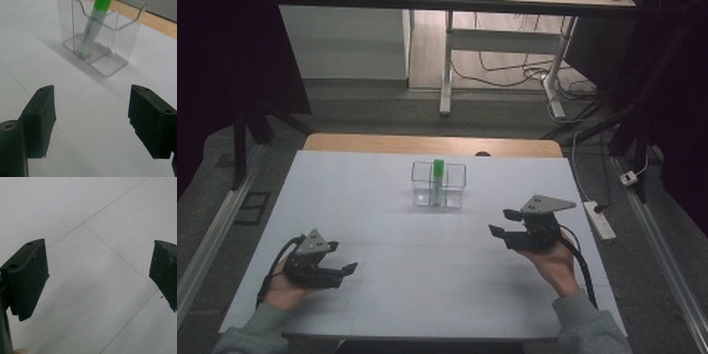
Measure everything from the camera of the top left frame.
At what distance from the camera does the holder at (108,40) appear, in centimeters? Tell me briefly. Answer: The distance from the camera to the holder at (108,40) is 21.4 cm.
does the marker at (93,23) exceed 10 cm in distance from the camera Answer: Yes
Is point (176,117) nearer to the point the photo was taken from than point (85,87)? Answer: Yes
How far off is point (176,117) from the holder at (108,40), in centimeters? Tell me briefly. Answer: The estimated distance from point (176,117) to the holder at (108,40) is 16.2 cm.
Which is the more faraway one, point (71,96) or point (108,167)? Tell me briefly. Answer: Of the two, point (71,96) and point (108,167), the farther is point (71,96).
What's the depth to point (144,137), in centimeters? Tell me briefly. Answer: Measured from the camera, point (144,137) is 8.6 cm away.
